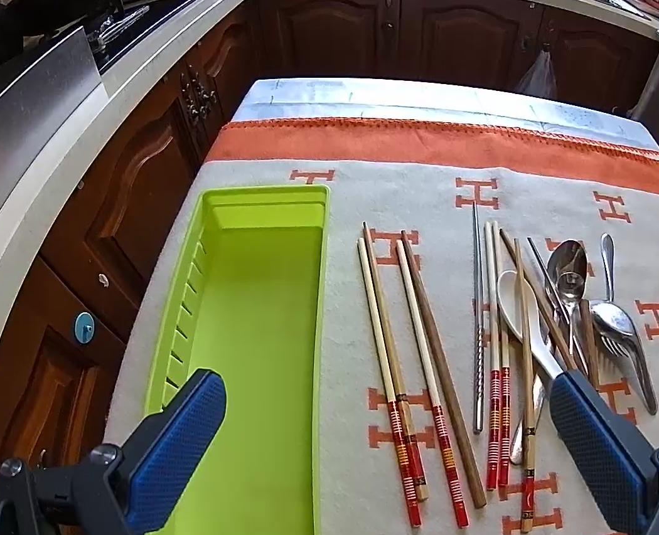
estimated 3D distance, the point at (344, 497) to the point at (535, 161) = 405 millimeters
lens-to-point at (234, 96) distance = 771 millimeters
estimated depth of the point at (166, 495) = 76 millimeters
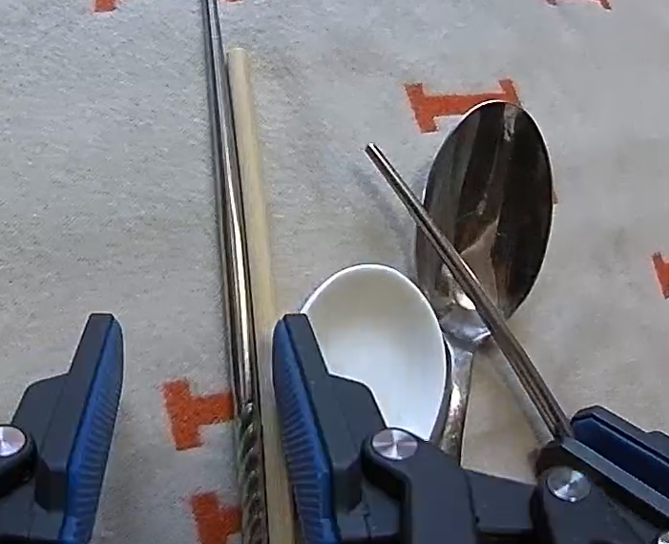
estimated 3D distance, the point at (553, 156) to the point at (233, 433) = 135 millimeters
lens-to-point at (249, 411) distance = 133 millimeters
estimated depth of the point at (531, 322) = 169 millimeters
